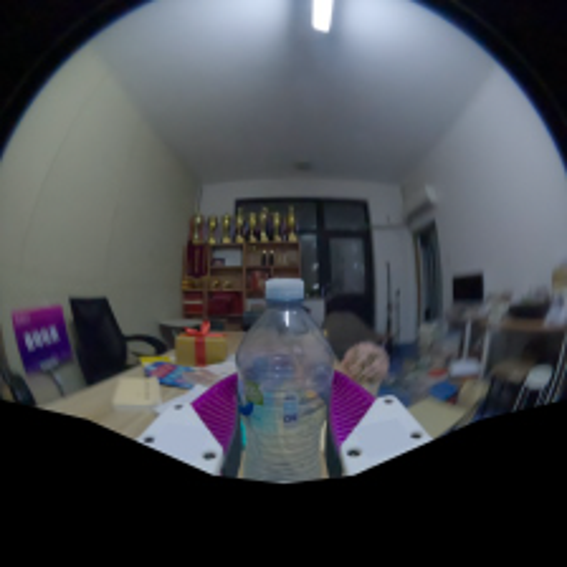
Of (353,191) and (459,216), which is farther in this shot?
(353,191)

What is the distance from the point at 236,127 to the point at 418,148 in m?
2.514

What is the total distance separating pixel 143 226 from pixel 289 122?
208.8cm

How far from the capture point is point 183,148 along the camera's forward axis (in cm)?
237.9

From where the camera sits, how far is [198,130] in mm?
2068

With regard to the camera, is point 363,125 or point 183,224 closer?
point 363,125

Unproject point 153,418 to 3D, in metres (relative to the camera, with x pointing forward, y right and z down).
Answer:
(0.364, -0.304, 0.316)

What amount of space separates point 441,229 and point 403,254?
1029 millimetres

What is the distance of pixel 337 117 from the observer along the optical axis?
1.968m

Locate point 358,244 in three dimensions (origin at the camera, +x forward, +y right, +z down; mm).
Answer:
(3495, 1213, -630)

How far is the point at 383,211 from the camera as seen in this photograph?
3.510 m

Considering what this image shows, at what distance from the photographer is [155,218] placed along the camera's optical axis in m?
2.314

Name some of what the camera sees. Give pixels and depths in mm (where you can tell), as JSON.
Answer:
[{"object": "long ceiling light", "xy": [322, 16]}, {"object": "black office chair", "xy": [102, 335], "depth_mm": 1145}, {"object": "purple sign", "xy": [44, 335]}, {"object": "dark red shelf", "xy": [249, 267], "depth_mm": 3199}, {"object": "clear plastic water bottle", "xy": [284, 380]}, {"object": "light wooden table", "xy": [94, 401]}]

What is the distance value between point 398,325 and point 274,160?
129.77 inches

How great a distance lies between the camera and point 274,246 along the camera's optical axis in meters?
3.247

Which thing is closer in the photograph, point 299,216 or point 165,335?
point 165,335

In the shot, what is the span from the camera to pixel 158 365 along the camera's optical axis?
67.2 centimetres

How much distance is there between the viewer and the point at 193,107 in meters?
1.632
